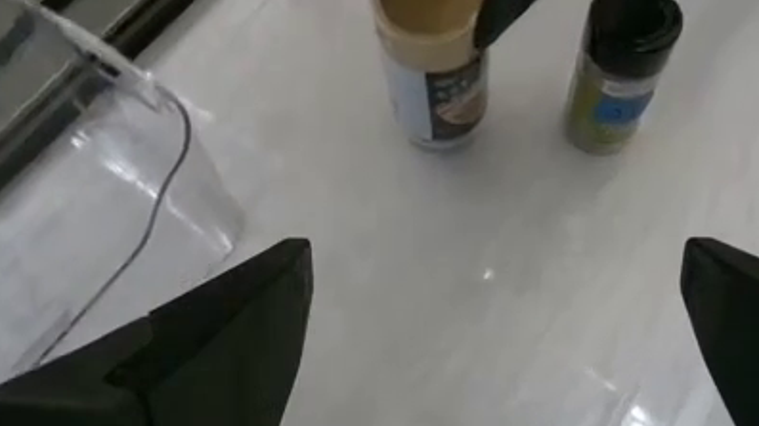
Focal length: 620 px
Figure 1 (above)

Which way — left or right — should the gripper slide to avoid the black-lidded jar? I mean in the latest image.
Left.
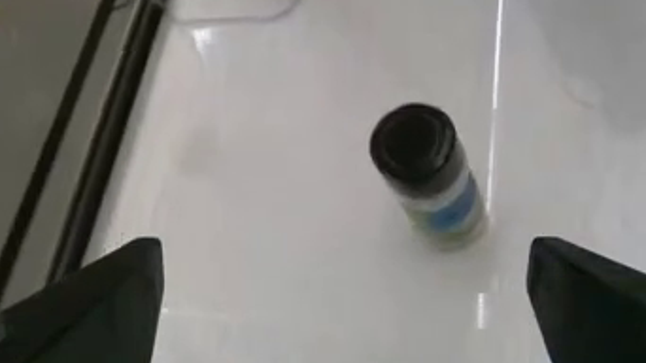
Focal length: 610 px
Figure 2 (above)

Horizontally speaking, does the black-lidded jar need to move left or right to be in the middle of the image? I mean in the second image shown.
Left.
